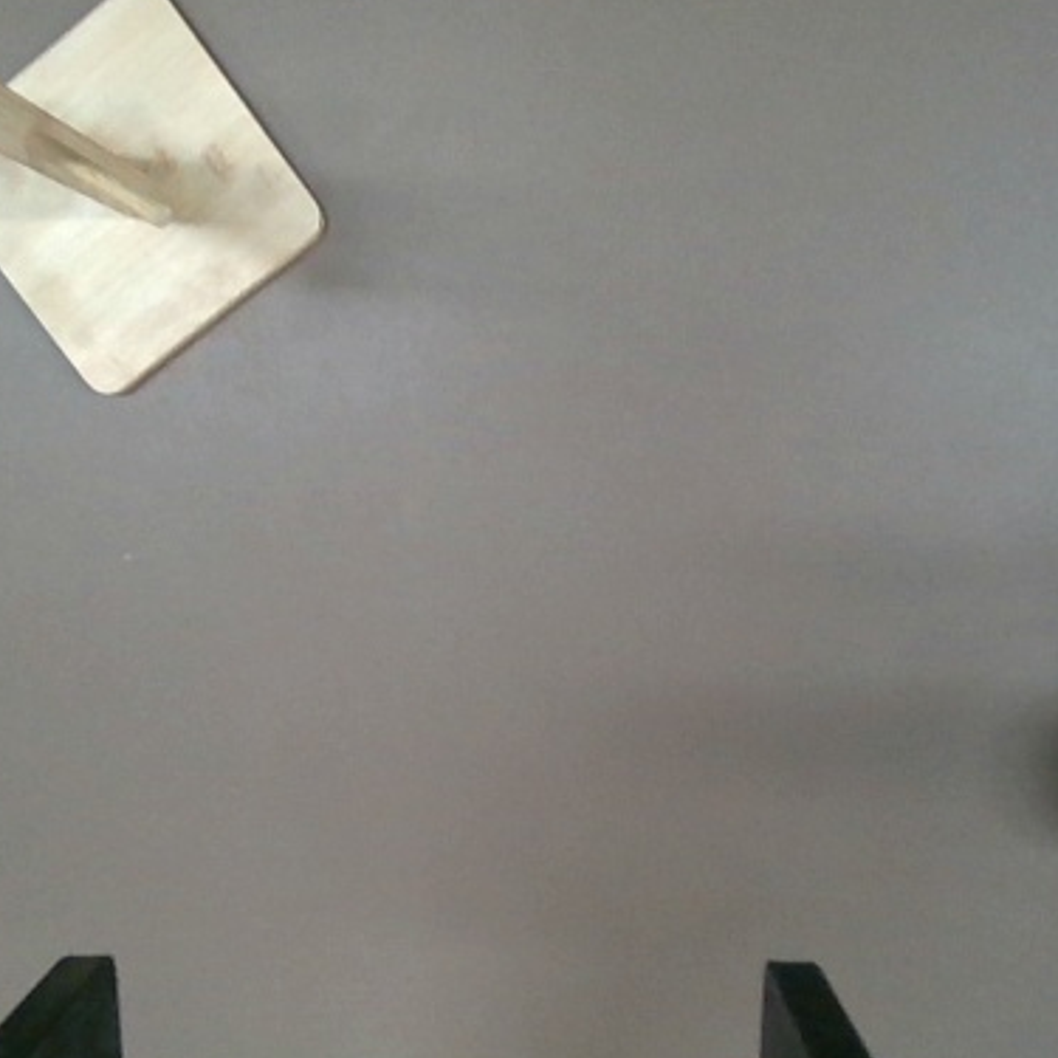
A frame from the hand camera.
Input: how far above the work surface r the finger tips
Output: 46.1 cm
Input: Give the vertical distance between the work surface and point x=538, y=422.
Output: 0.0 cm
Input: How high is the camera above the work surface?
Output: 61.3 cm
